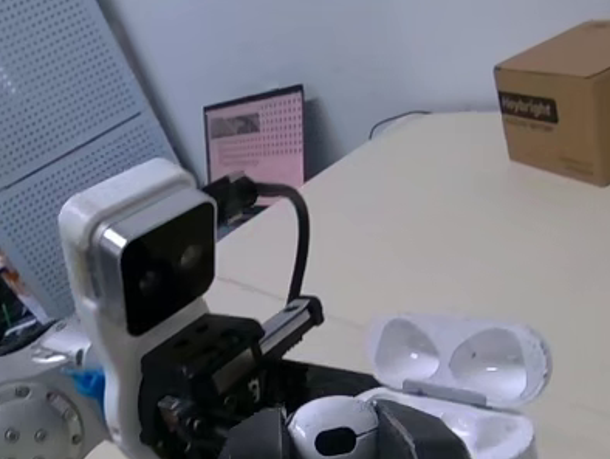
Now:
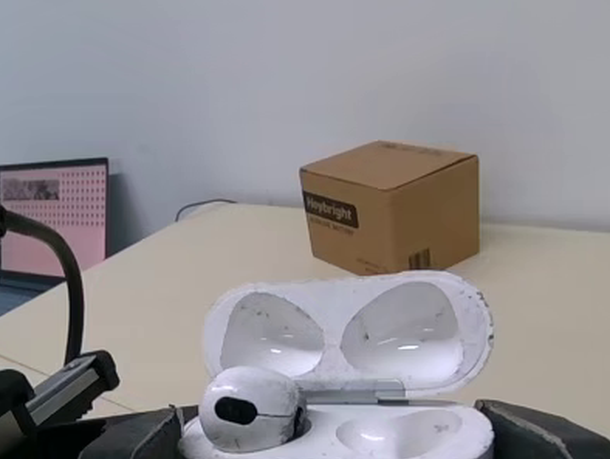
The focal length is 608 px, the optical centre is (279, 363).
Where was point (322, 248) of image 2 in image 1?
[519, 150]
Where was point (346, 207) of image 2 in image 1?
[544, 102]
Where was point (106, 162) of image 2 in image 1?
[301, 89]
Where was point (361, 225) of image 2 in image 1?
[561, 120]
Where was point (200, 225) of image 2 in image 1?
[393, 141]
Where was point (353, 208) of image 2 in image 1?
[553, 102]
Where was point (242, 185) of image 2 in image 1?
[435, 94]
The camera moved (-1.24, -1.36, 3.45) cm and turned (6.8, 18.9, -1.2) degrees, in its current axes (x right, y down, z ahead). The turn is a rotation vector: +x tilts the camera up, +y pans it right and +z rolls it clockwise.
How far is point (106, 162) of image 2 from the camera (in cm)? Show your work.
In image 1: (301, 89)
Lens distortion: small
Corrected for the turn = (301, 89) rotated by (-6.8, -18.9, 1.2) degrees = (104, 161)
Parallax in x = 104 - 106 = -2 px, too small to triangulate
Depth by eye ≈ 94.2 cm
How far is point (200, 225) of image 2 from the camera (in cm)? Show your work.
In image 1: (393, 141)
Lens distortion: small
Corrected for the turn = (393, 141) rotated by (-6.8, -18.9, 1.2) degrees = (194, 222)
Parallax in x = 194 - 200 = -6 px, too small to triangulate
Depth by eye ≈ 80.2 cm
